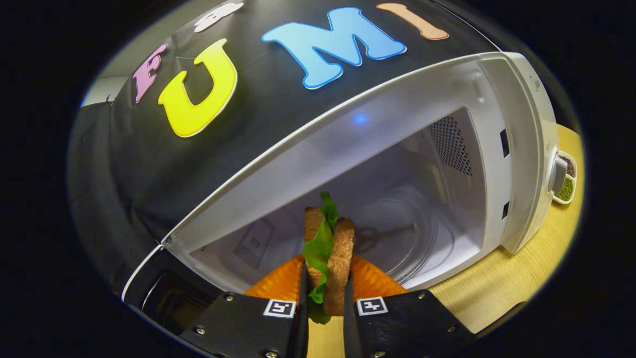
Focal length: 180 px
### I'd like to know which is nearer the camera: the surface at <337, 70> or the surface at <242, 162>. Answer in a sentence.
Of the surface at <337, 70> and the surface at <242, 162>, the shallower in depth is the surface at <337, 70>.

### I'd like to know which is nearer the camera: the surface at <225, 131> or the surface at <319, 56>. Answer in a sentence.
Of the surface at <225, 131> and the surface at <319, 56>, the shallower in depth is the surface at <319, 56>.

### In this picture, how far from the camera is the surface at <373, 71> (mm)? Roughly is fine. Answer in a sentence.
From the viewpoint of this photo, the surface at <373, 71> is 343 mm away.

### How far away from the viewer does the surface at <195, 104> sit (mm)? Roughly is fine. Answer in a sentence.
Measured from the camera, the surface at <195, 104> is 376 mm away.

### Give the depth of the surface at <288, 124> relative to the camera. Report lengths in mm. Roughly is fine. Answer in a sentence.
Judging by eye, the surface at <288, 124> is 392 mm from the camera.

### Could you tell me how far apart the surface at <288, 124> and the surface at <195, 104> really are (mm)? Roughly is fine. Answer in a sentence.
Taking depth into account, the surface at <288, 124> and the surface at <195, 104> are 315 mm apart.

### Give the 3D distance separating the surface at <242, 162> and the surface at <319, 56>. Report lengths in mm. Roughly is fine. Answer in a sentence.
The surface at <319, 56> lies at a distance from the surface at <242, 162> of about 372 mm.

